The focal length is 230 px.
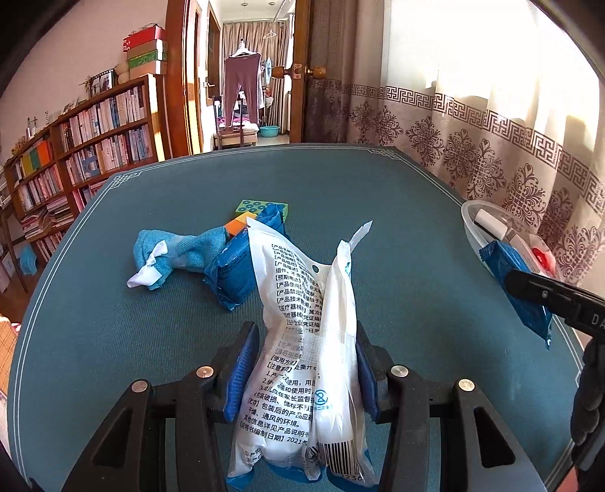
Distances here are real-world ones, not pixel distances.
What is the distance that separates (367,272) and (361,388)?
0.517 feet

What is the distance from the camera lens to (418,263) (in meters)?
0.24

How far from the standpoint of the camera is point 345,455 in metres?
0.06

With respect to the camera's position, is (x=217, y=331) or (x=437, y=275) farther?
(x=437, y=275)

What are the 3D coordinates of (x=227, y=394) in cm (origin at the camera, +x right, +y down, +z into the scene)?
(-2.7, 4.5, 7.0)

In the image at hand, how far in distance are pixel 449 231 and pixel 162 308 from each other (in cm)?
37.5

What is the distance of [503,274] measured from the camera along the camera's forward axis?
13.6 centimetres

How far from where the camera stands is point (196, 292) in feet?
0.65

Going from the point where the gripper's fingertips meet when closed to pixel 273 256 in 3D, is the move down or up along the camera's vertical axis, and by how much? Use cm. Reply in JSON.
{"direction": "up", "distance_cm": 3.9}

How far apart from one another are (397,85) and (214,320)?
2.472ft

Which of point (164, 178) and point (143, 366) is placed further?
point (164, 178)

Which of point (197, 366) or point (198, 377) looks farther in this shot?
point (197, 366)

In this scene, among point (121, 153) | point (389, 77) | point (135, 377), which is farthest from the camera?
point (121, 153)

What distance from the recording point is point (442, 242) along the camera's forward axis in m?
0.27

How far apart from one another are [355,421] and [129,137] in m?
1.55

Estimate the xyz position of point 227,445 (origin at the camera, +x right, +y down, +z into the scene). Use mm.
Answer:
(-50, 115, 111)

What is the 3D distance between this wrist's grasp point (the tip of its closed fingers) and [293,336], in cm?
3.9

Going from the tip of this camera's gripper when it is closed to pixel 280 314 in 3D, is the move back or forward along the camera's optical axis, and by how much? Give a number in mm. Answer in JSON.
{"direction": "back", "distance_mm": 34}

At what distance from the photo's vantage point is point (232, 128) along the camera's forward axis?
2.65 metres

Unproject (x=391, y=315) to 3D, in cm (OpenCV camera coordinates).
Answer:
(7.7, 4.3, 19.3)

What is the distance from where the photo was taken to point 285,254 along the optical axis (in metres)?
0.11

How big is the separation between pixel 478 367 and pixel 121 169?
165.7cm

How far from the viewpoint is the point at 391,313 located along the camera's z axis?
0.638 feet

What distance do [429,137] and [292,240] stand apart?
475mm

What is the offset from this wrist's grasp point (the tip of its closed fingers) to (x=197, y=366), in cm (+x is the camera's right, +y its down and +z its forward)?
(-7.9, 4.0, 1.9)

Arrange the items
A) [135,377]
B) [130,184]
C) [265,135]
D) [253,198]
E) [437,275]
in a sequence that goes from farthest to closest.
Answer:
1. [265,135]
2. [130,184]
3. [253,198]
4. [437,275]
5. [135,377]

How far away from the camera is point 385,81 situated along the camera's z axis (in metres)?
0.54
